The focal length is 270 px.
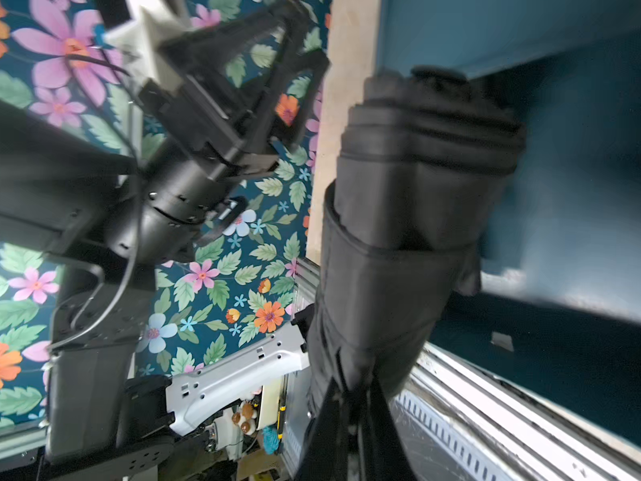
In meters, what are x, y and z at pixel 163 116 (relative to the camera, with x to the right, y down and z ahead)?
(-0.088, -0.065, 0.159)

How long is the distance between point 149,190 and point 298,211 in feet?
1.882

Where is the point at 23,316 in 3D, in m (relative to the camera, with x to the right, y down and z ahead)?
(-0.506, 0.121, 0.513)

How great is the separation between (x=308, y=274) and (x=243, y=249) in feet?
0.583

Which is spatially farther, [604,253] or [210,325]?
[210,325]

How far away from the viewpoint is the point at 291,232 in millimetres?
765

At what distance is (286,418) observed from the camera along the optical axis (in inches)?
32.04

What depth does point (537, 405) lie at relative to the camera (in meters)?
0.291

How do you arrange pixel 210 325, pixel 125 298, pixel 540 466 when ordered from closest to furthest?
pixel 125 298, pixel 540 466, pixel 210 325

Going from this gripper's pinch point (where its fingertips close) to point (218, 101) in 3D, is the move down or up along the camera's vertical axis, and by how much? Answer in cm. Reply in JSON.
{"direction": "up", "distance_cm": 11.9}

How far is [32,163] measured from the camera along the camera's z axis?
0.502ft

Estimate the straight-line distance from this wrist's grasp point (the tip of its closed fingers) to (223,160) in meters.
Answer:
0.133

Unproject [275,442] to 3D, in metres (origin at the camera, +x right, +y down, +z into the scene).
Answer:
(-0.129, 0.555, 0.817)

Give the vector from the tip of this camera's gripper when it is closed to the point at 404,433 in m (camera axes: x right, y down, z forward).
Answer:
(0.132, 0.251, 0.346)

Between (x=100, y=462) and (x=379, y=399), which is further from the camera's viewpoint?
(x=100, y=462)

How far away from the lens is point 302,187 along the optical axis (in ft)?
2.457

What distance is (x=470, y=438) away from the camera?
34.9cm

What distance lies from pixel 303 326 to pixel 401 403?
20.7 cm

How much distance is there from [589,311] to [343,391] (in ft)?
0.610

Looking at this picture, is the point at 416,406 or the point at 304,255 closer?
the point at 416,406

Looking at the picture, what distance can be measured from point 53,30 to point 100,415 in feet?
1.859

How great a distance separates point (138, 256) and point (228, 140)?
0.118 meters

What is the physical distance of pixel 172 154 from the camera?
0.600 feet

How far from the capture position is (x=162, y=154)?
0.611 feet

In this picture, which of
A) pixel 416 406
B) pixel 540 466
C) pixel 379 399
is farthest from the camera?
pixel 416 406

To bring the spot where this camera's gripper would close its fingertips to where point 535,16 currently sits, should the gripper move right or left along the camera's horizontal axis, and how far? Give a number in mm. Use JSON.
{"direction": "right", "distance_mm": 81}

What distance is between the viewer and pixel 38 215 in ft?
0.564
